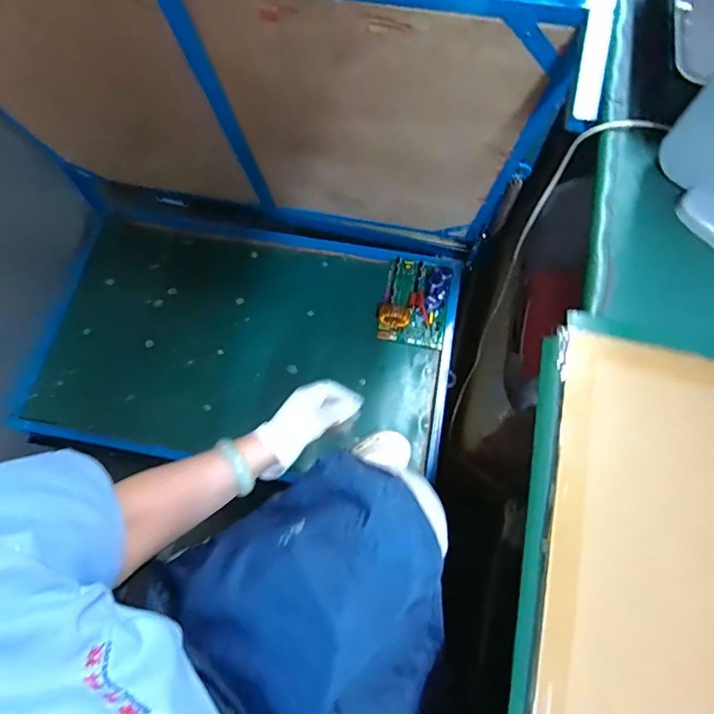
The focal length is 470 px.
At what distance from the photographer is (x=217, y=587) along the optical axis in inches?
16.64

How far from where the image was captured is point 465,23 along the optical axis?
18.46 inches

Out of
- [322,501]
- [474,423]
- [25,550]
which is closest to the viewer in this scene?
[25,550]

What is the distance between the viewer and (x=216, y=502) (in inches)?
19.84

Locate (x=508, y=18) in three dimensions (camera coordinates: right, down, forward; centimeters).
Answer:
(14.2, -31.9, 45.5)

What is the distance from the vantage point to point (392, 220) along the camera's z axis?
0.960 metres

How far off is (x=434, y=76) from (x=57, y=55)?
509mm

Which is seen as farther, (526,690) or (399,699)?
(399,699)

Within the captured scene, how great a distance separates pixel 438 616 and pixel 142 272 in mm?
921

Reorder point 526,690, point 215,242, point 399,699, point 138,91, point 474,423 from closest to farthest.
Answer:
point 526,690
point 399,699
point 138,91
point 474,423
point 215,242

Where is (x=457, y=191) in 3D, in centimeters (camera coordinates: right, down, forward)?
(16.5, -27.5, 79.0)

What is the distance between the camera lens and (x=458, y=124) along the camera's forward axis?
60.1 cm

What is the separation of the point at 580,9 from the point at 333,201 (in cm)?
55.0

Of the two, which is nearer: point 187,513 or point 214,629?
point 214,629

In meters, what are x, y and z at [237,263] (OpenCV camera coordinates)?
(-0.272, -0.211, 1.056)

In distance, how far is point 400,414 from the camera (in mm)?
978

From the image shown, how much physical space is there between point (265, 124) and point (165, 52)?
0.172 metres

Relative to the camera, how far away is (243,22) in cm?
49.7

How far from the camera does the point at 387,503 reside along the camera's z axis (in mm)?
434

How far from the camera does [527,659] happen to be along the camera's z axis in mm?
359

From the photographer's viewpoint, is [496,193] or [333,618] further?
[496,193]

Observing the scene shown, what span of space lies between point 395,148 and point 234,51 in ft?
0.811

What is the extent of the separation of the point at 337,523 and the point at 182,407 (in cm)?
60.3
